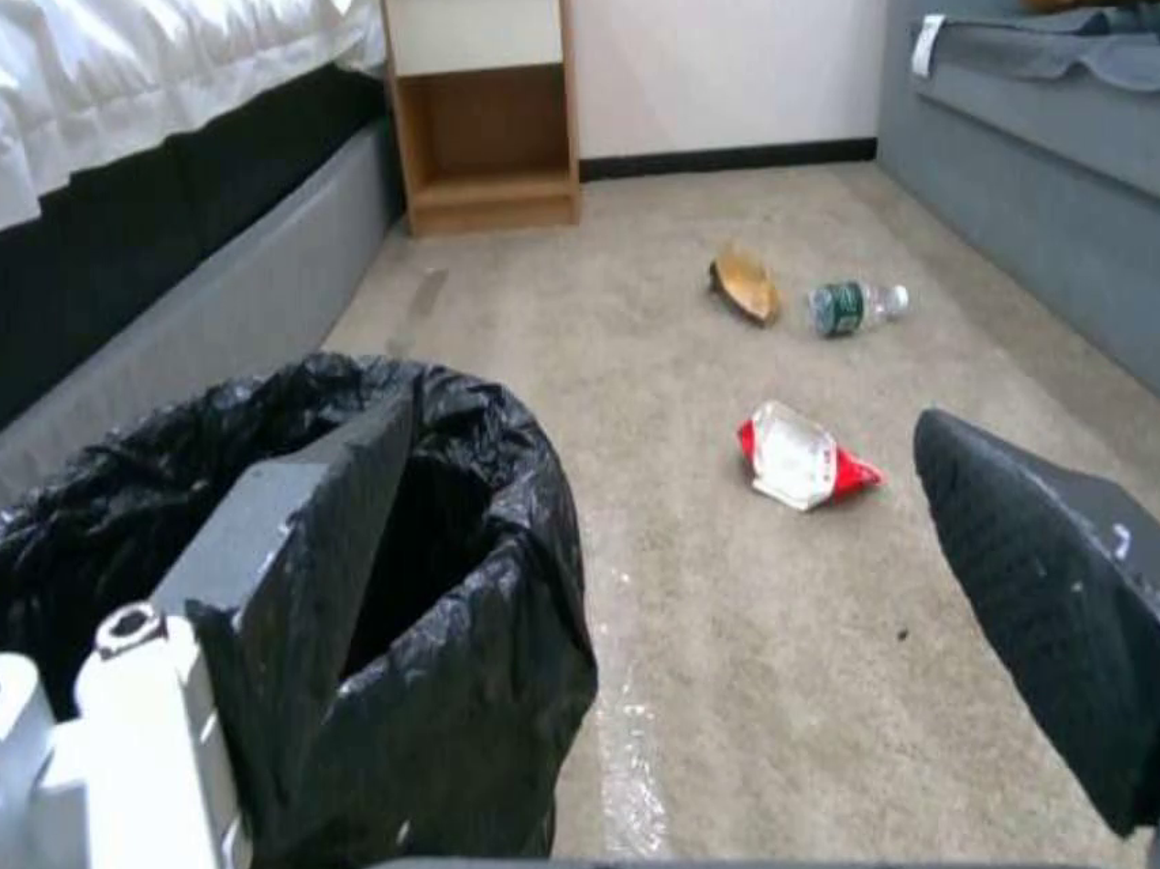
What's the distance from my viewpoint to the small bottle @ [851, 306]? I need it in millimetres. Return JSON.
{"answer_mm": 1048}

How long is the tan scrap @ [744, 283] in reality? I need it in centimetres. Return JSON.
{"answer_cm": 15.5}

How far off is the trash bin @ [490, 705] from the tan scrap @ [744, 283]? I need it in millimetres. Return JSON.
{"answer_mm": 976}

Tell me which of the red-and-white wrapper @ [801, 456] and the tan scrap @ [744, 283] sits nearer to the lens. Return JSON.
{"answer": "red-and-white wrapper"}

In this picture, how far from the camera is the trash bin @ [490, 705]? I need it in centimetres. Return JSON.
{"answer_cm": 25.3}

